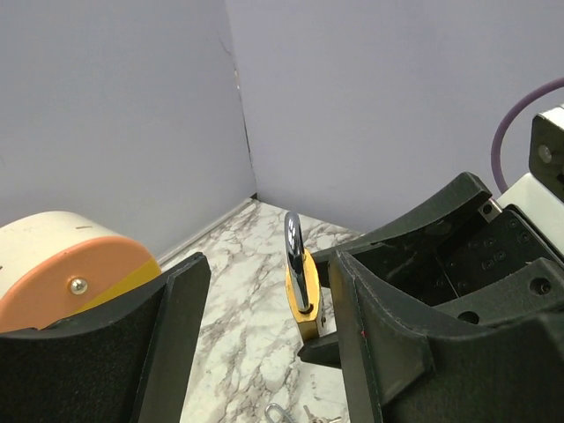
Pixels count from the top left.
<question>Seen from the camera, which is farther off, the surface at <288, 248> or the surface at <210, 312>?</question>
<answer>surface at <210, 312></answer>
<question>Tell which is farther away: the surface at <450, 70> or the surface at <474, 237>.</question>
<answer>surface at <450, 70></answer>
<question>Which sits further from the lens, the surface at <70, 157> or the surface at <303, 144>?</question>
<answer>surface at <303, 144></answer>
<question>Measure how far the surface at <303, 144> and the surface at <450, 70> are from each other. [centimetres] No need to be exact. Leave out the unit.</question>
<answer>37</answer>
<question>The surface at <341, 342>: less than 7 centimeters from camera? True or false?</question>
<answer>False.</answer>
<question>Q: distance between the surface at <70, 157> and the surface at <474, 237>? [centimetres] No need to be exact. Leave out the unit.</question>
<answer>65</answer>
